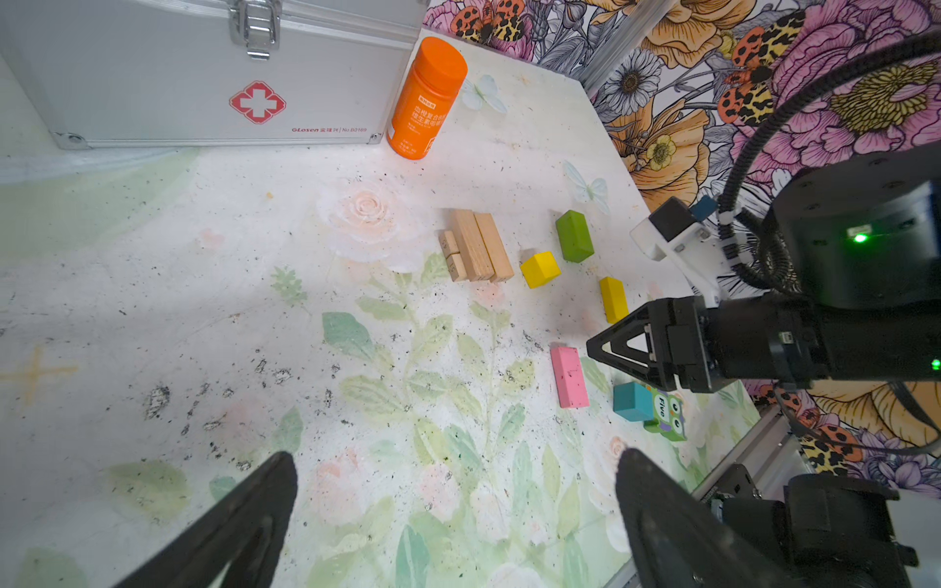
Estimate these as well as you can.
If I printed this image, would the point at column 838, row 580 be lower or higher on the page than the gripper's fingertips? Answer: lower
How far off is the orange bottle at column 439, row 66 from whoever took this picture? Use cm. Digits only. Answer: 31.1
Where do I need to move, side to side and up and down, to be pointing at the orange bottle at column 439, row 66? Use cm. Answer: 1.4 to the left and 11.9 up
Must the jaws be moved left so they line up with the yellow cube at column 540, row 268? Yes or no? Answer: no
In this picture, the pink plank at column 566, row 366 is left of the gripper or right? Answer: right
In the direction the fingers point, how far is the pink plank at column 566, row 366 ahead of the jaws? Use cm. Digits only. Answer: 22.3
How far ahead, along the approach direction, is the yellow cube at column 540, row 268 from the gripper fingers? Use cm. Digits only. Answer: 29.1
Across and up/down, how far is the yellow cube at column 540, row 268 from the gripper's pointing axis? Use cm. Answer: 10.0 to the right and 7.1 down
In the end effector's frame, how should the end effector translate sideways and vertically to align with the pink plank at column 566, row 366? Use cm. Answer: 12.2 to the right and 15.1 down
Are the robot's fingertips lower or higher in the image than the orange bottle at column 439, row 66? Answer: lower
